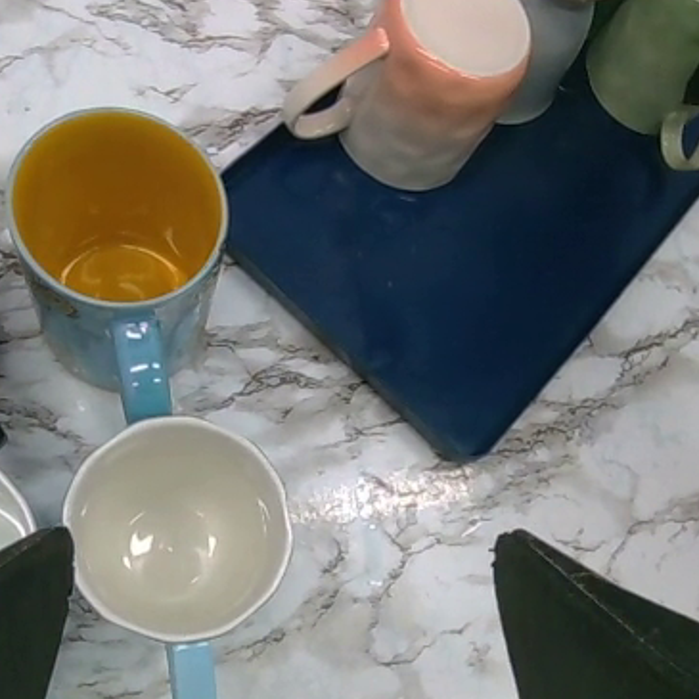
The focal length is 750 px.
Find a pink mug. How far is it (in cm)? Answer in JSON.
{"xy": [433, 71], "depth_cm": 36.8}
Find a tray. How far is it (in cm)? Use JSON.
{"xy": [454, 293], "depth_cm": 44.4}
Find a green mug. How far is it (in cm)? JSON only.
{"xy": [646, 52], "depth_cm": 46.0}
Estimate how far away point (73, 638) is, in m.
0.362
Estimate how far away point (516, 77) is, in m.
0.381
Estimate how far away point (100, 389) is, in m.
0.388
